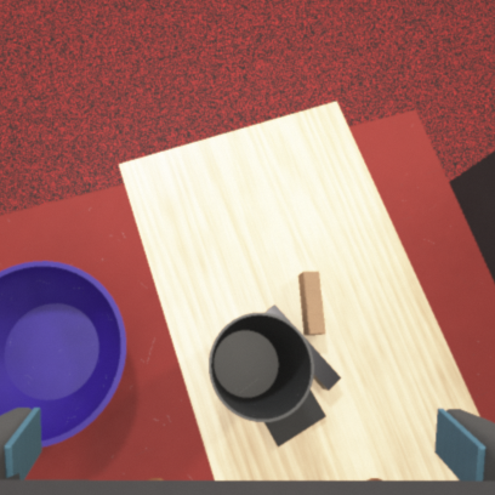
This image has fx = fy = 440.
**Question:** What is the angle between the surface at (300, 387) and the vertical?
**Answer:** 3°

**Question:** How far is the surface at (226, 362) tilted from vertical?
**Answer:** 90°

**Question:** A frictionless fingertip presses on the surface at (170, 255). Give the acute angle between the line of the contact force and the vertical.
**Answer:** 0°

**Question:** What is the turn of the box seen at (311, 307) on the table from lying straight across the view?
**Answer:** 86°

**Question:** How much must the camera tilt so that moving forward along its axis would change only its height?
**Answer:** 15°

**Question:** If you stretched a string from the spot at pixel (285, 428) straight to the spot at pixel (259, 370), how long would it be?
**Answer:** 5 cm

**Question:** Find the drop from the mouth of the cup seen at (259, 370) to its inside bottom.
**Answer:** 10 cm

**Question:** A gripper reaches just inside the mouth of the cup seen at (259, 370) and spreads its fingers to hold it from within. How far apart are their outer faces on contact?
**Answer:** 7 cm

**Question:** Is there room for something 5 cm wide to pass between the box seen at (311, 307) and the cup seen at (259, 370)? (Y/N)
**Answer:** N

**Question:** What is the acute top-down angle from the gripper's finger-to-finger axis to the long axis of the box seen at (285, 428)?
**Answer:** 30°

